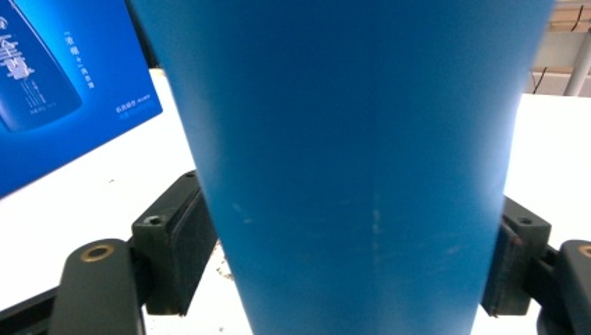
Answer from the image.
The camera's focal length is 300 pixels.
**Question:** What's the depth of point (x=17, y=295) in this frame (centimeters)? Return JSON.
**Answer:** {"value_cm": 18.2}

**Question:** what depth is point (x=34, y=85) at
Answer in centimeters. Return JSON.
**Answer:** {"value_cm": 27.6}

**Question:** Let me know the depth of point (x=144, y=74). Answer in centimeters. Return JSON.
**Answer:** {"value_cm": 36.7}

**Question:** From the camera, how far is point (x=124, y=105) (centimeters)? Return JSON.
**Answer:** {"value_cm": 35.3}

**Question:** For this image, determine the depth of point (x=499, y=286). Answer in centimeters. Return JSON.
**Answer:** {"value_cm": 7.3}

